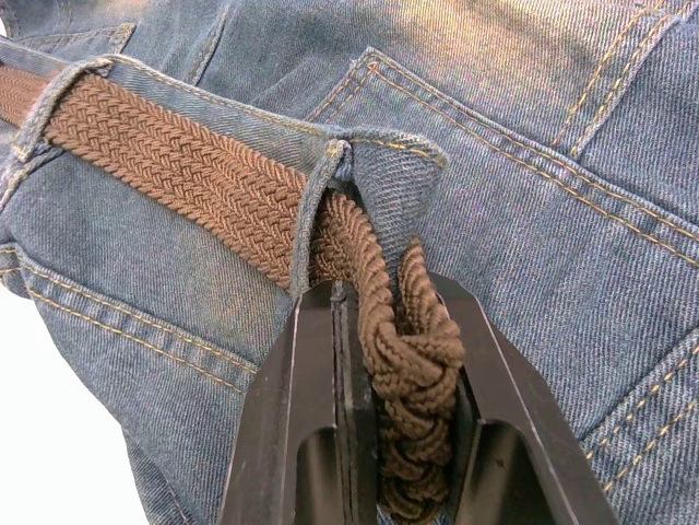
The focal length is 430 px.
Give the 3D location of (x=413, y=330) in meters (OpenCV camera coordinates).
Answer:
(0.010, 0.012, 0.069)

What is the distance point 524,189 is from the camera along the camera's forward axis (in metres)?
0.108

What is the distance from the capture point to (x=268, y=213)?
10.0 centimetres

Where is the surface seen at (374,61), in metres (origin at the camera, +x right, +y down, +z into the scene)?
(0.008, -0.064, 0.139)

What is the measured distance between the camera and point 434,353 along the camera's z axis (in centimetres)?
6.0

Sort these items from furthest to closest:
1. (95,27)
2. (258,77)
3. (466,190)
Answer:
(95,27) > (258,77) > (466,190)

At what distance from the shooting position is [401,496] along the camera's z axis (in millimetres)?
63

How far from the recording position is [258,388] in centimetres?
6.0

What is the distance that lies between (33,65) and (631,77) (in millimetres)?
204

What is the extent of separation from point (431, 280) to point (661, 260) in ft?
0.177

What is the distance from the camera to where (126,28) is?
8.26 inches

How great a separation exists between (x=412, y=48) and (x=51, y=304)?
5.09 inches

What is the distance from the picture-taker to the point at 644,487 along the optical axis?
0.251 feet

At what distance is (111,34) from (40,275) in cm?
15.6

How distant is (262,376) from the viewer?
0.203 ft

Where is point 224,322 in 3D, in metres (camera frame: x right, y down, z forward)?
(-0.030, 0.015, 0.104)

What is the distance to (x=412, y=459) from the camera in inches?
2.37

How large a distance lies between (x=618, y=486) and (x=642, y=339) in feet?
0.095

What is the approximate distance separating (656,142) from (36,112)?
166 millimetres

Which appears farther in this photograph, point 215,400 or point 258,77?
point 258,77

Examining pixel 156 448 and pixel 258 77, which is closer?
pixel 156 448

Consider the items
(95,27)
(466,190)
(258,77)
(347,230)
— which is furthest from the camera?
(95,27)
